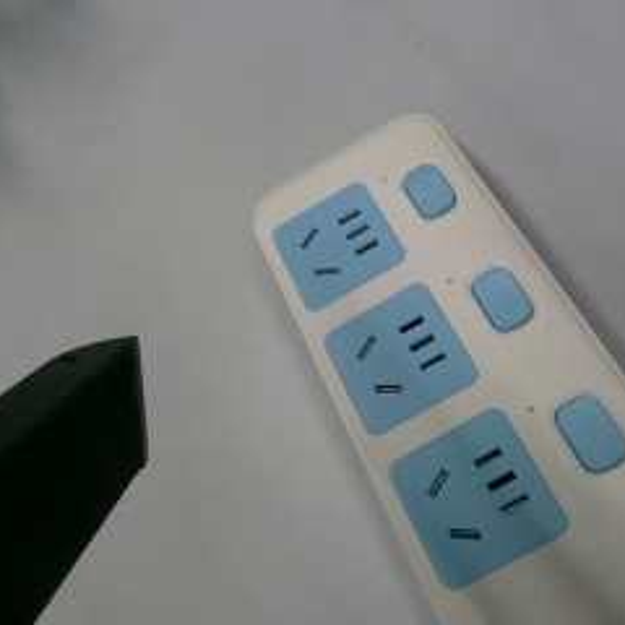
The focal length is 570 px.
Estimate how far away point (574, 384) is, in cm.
14.4
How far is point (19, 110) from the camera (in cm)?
29.0
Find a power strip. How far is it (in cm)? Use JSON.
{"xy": [483, 378], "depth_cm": 15.0}
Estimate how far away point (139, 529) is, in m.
0.194
